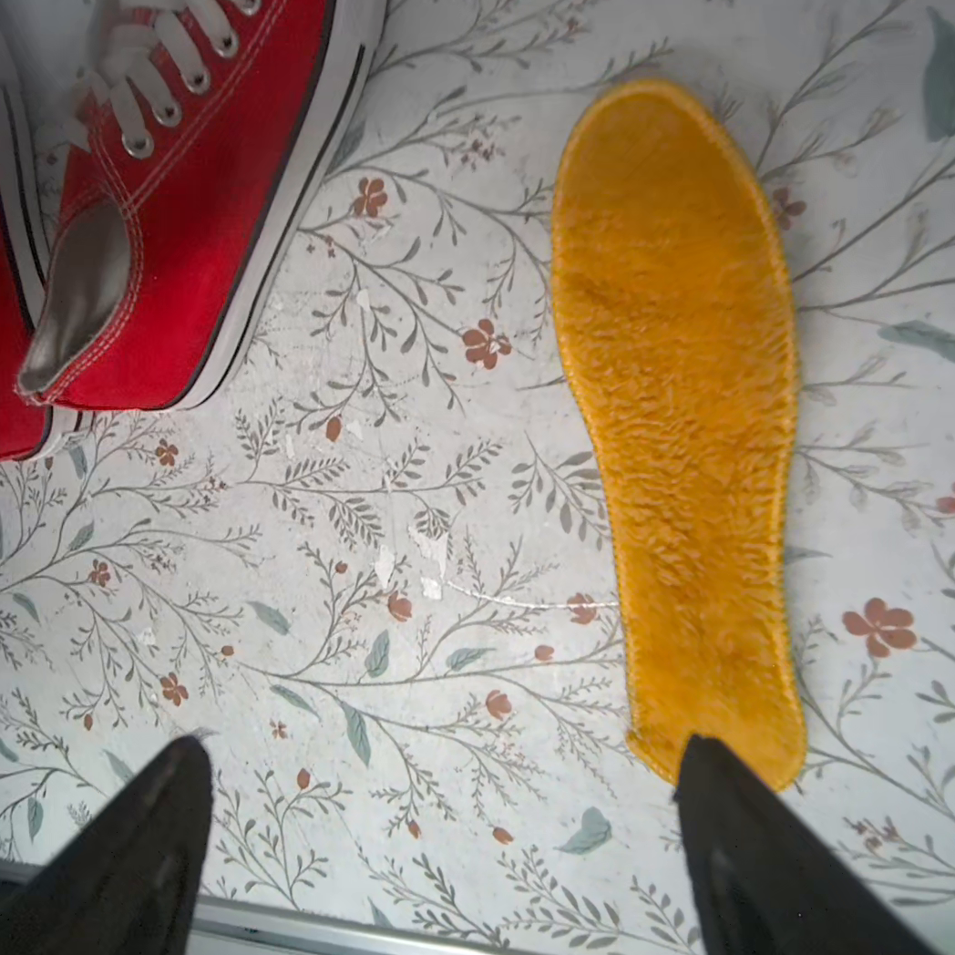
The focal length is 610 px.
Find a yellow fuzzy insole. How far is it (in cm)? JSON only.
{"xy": [670, 272], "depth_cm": 20.4}
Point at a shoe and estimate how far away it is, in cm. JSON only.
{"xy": [238, 53], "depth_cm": 21.7}
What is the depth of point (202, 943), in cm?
35.4
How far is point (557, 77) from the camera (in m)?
0.22
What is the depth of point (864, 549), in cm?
20.3
